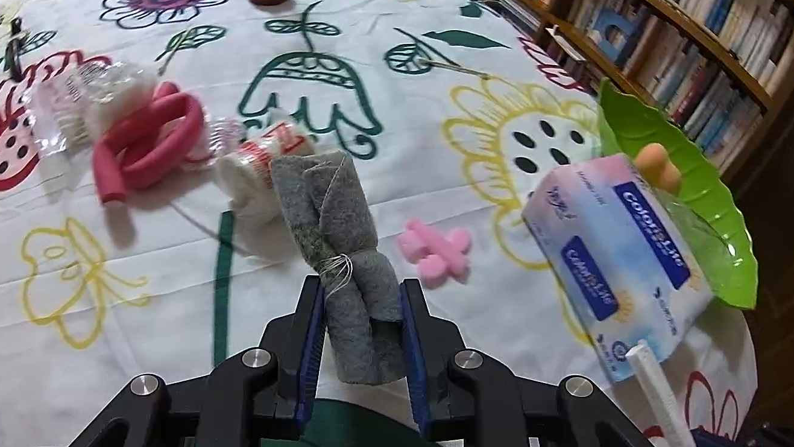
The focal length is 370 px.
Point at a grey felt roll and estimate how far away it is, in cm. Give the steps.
Pixel: (341, 229)
Endpoints: (308, 155), (387, 383)
Apparent size = sqrt((387 - 308)**2 + (383 - 155)**2) = 241 px
True size ~ 8.0 cm
Depth = focal length * true size / apparent size = 370 * 8.0 / 241 = 12.3 cm
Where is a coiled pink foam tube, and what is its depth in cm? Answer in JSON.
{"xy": [148, 145], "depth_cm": 18.3}
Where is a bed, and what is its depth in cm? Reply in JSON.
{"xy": [58, 326], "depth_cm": 12.3}
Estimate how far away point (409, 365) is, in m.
0.088
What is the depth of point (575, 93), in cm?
35.0
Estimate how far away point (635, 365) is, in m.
0.122
